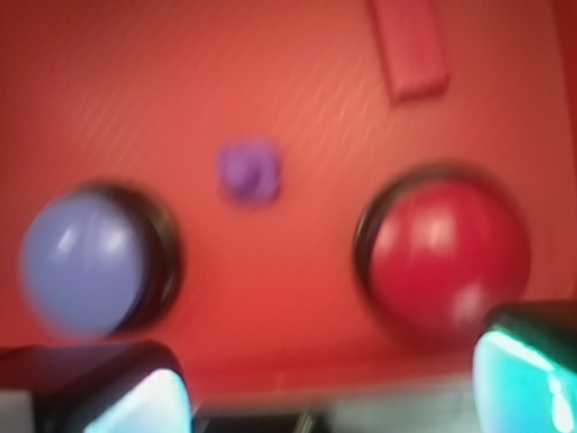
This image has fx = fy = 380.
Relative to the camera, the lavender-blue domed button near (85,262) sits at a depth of 18cm.
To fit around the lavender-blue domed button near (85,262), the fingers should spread 8cm.
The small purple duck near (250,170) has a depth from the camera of 18cm.
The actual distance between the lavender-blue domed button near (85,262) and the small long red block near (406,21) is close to 20cm.
